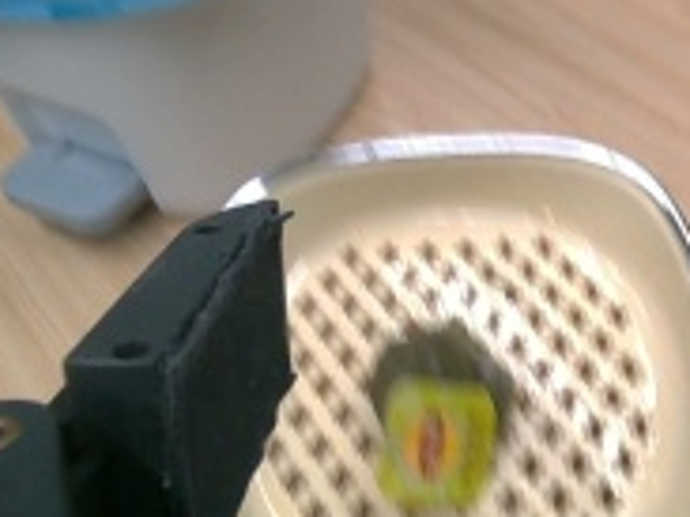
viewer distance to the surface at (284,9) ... 36.5 cm.
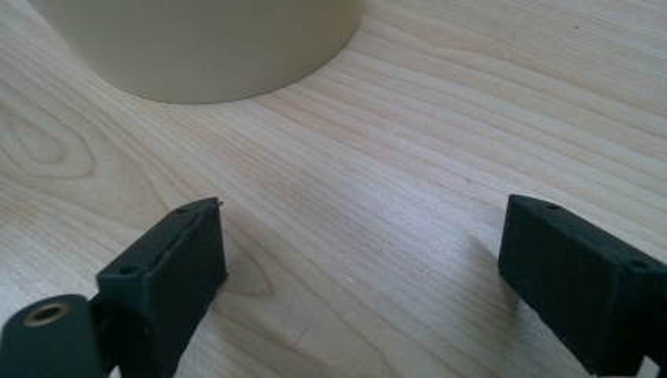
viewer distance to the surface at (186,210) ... 7.8 cm.
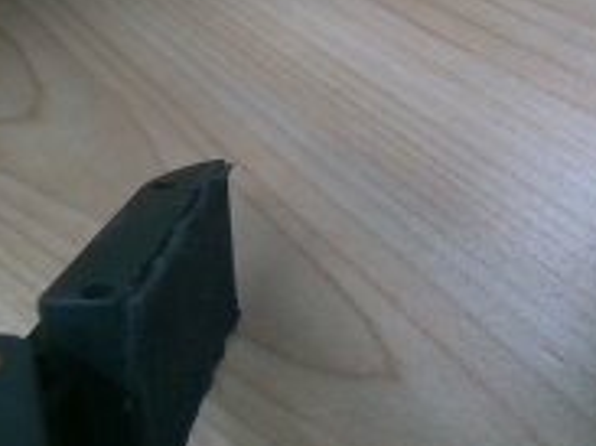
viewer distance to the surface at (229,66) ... 12.9 cm.
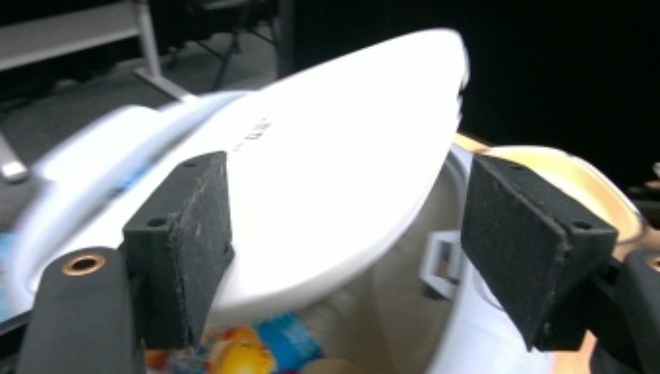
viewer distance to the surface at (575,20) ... 102.5 cm.
